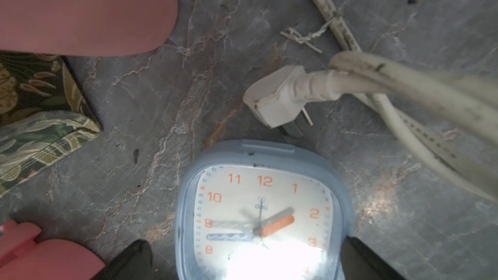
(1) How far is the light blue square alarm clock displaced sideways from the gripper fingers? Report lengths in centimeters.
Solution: right 1.0 centimetres
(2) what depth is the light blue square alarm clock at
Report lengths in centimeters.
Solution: about 10.9 centimetres
